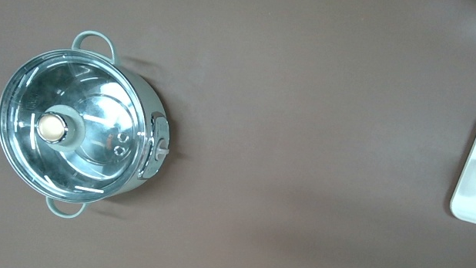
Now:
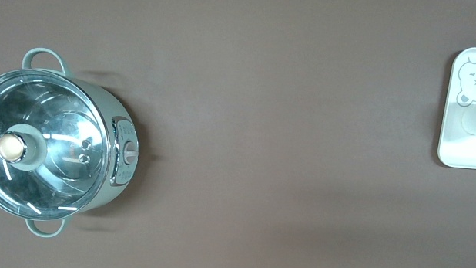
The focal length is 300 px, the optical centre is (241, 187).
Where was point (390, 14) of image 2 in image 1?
[434, 63]
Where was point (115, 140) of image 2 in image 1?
[152, 135]
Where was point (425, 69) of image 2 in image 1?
[455, 123]
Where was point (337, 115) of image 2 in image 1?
[364, 149]
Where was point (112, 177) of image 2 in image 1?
[141, 171]
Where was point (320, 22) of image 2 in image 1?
[367, 57]
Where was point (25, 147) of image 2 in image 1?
[66, 129]
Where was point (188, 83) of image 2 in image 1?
[227, 89]
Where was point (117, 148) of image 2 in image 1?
[152, 143]
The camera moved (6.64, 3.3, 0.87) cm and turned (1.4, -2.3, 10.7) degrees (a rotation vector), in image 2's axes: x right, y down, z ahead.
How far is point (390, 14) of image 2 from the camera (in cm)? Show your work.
Same point in image 1: (434, 63)
Lens distortion: small
Corrected for the turn = (434, 63) rotated by (-1.4, 2.3, -10.7) degrees = (423, 33)
Shift in x = 423 - 390 = 33 px
Pixels from centre = 423 - 241 = 182 px
Depth = (focal length × move right - pixels from centre × move ahead) / shift = (300 × 6.64 - 182 × 0.87) / 33 = (1992 - 158.34) / 33 = 1833.66 / 33 = 55.6 cm
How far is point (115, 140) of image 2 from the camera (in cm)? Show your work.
Same point in image 1: (152, 135)
Lens distortion: small
Corrected for the turn = (152, 135) rotated by (-1.4, 2.3, -10.7) degrees = (158, 159)
Shift in x = 158 - 115 = 43 px
Pixels from centre = 158 - 241 = -83 px
Depth = (focal length × move right - pixels from centre × move ahead) / shift = (300 × 6.64 - (-83) × 0.87) / 43 = (1992 - (-72.21)) / 43 = 2064.21 / 43 = 48.0 cm
